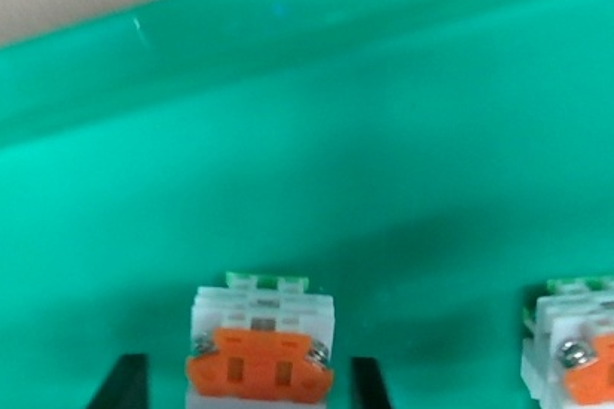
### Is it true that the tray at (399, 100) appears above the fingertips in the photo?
yes

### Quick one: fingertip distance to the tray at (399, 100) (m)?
approximately 0.090 m

